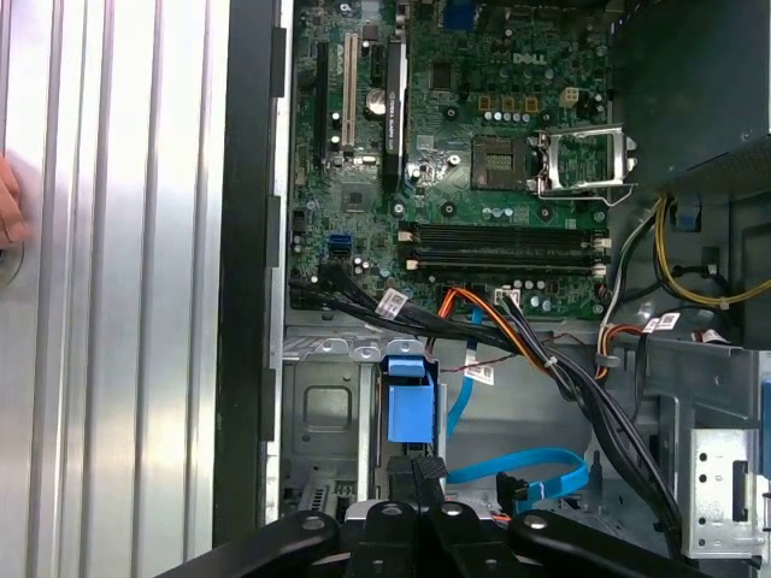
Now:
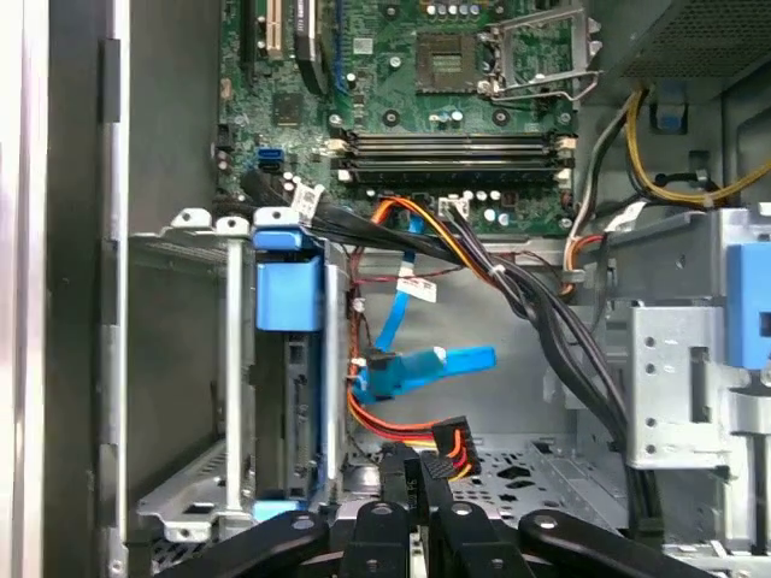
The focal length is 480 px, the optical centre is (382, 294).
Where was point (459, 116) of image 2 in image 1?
[510, 212]
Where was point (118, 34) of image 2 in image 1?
[278, 190]
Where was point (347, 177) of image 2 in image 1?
[414, 267]
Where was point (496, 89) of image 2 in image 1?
[543, 189]
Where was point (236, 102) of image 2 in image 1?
[308, 188]
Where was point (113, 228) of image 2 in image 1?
[272, 358]
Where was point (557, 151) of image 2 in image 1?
[594, 247]
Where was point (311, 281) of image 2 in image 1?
[431, 401]
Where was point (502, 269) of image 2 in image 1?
[555, 360]
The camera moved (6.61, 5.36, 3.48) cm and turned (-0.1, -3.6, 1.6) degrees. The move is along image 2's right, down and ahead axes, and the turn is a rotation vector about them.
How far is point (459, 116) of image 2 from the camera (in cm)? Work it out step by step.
Match in image 1: (510, 212)
Lens distortion: small
Corrected for the turn = (510, 212) rotated by (0.1, 3.6, -1.6) degrees = (541, 206)
Disparity in y = 206 - 116 = 90 px
Pixels from centre = 206 - 294 = -88 px
Depth = (focal length * move down - pixels from centre * move ahead) / disparity = (480 * 5.36 - (-88) * 3.48) / 90 = (2572.8 - (-306.24)) / 90 = 2879.04 / 90 = 32.0 cm
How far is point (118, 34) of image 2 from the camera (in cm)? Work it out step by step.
Match in image 1: (278, 190)
Lens distortion: small
Corrected for the turn = (278, 190) rotated by (0.1, 3.6, -1.6) degrees = (306, 193)
Disparity in x = 306 - 118 = 188 px
Pixels from centre = 306 - 382 = -76 px
Depth = (focal length * move right - pixels from centre * move ahead) / disparity = (480 * 6.61 - (-76) * 3.48) / 188 = (3172.8 - (-264.48)) / 188 = 3437.28 / 188 = 18.3 cm
